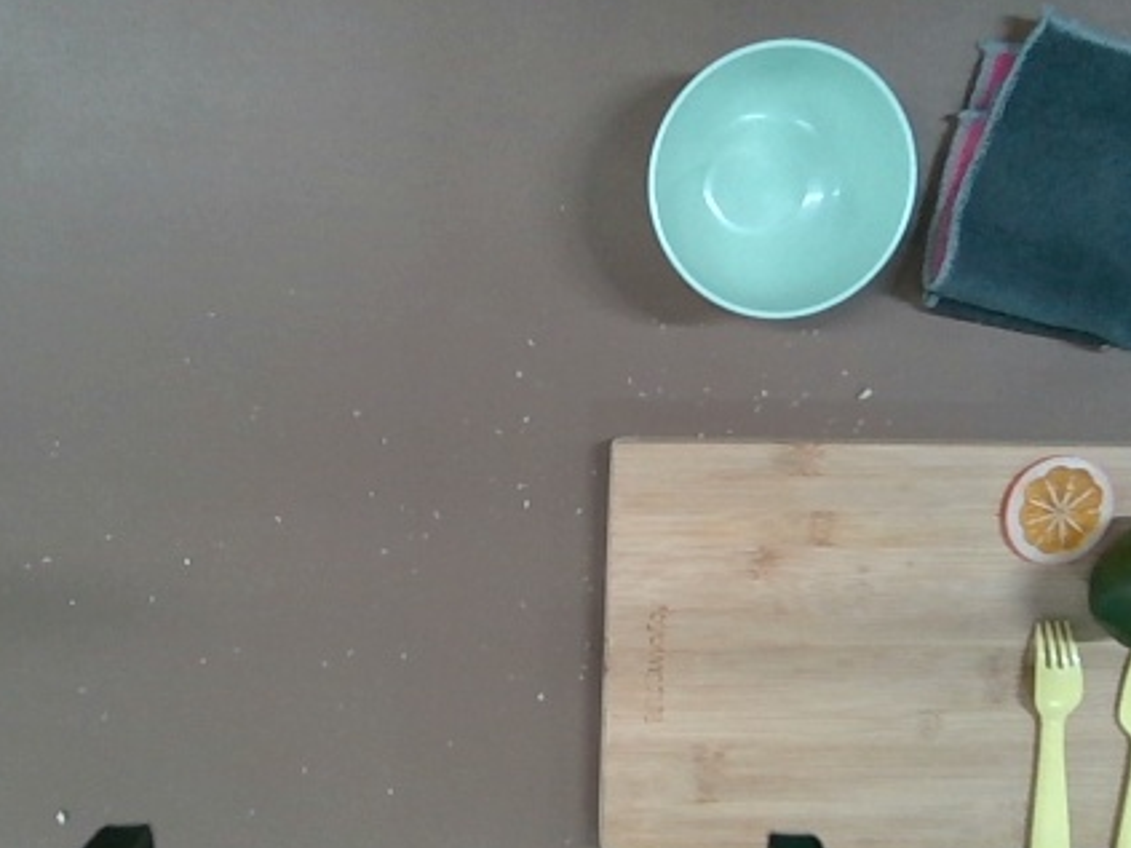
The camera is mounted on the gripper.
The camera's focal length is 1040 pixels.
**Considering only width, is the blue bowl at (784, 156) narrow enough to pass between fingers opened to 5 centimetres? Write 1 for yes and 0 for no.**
0

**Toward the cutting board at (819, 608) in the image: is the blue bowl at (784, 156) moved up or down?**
down

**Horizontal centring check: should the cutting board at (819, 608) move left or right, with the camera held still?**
left

